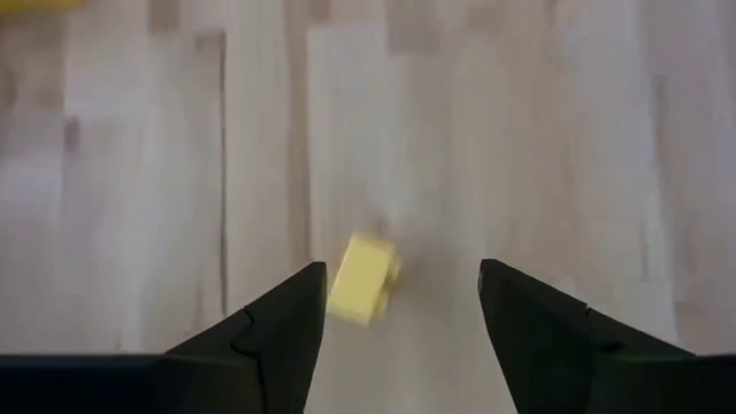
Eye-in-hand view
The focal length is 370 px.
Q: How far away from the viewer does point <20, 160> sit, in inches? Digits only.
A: 7.6
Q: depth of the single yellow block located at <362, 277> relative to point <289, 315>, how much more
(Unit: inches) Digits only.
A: 3.2
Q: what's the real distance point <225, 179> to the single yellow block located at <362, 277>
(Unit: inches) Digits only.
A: 3.6
